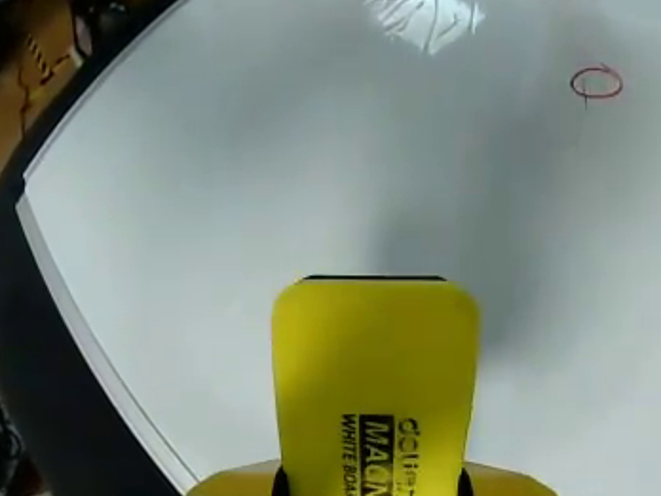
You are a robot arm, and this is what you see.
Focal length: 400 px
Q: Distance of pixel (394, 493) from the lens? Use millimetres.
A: 83 millimetres
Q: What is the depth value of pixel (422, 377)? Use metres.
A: 0.084 metres
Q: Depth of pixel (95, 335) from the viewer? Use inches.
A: 9.2 inches
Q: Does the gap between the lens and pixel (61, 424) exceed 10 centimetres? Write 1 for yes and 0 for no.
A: 1
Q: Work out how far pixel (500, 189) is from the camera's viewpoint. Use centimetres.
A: 19.9 centimetres
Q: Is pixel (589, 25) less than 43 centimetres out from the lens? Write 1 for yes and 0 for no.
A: 1
